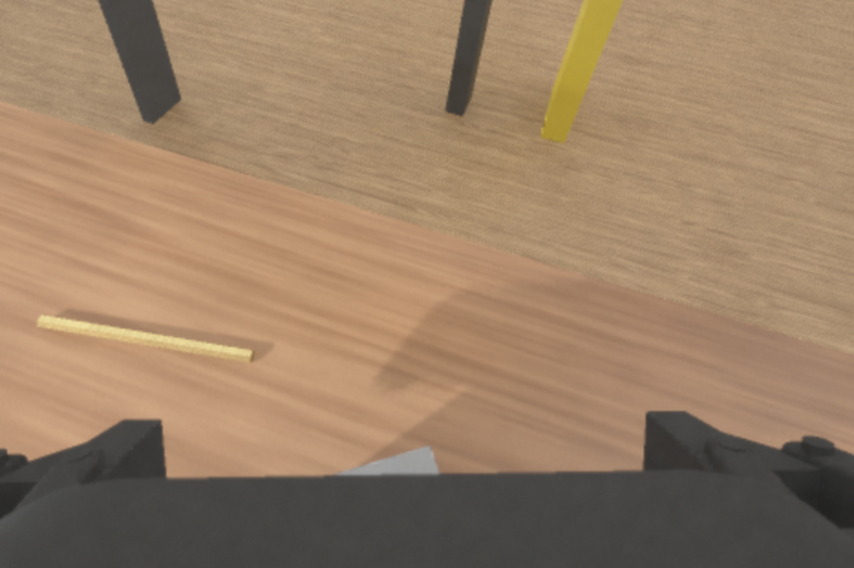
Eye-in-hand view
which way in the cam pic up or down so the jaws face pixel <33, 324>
up
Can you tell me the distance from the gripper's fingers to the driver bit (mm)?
103 mm
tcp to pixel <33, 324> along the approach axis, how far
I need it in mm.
62 mm
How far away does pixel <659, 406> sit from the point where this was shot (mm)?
168 mm
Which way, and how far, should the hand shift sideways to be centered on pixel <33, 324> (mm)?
left by 125 mm
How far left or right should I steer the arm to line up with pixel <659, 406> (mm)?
right by 87 mm
